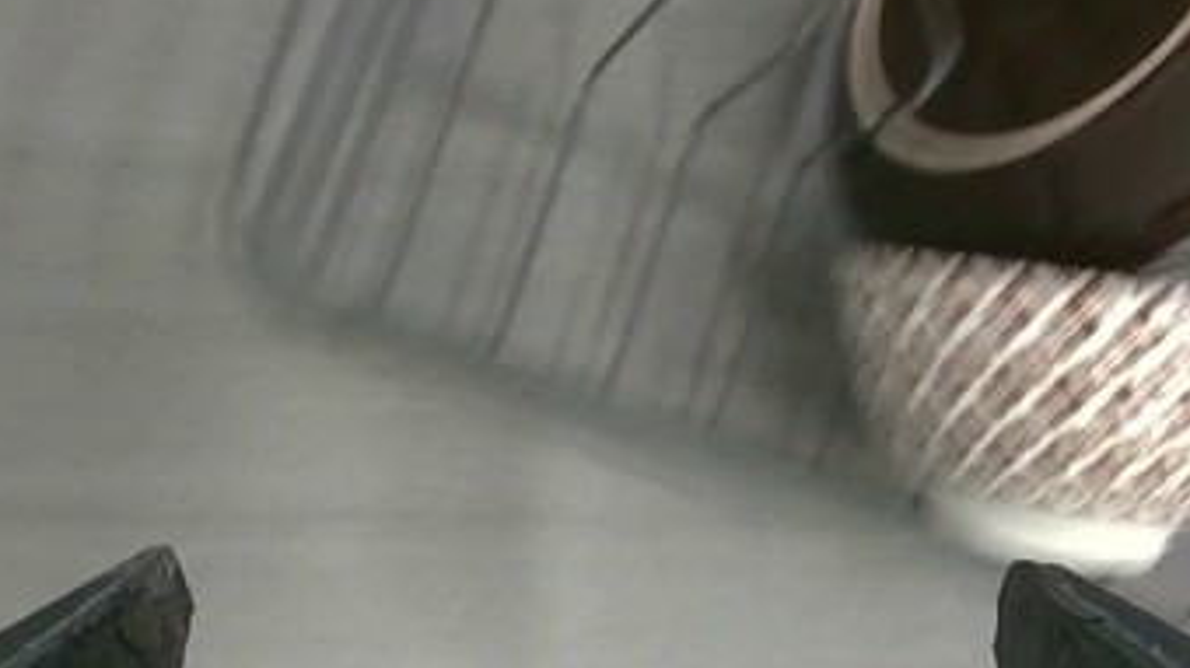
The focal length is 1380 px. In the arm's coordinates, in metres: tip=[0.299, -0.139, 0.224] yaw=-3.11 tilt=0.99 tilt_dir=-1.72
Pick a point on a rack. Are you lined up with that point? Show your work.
Rack: at (544, 131)
Going straight down, the gripper lands at: (394, 564)
Offset right in the picture ≈ 0.038 m
Offset up in the picture ≈ 0.115 m
Picture right, in the arm's axes = (cos(yaw), sin(yaw)) = (cos(-3.11), sin(-3.11)) = (-1.000, -0.032)
Picture up, in the arm's axes = (-sin(yaw), cos(yaw)) = (0.032, -1.000)
Move = offset right · picture right + offset up · picture up = 0.038 · (-1.000, -0.032) + 0.115 · (0.032, -1.000) = (-0.034, -0.116) m
New position = tip + move = (0.299, -0.139) + (-0.034, -0.116) = (0.265, -0.255) m
Length of the move = √((-0.034)² + (-0.116)²) = 0.121 m
Lined up (within 0.02 m)? 0.121 ≥ 0.02, so no
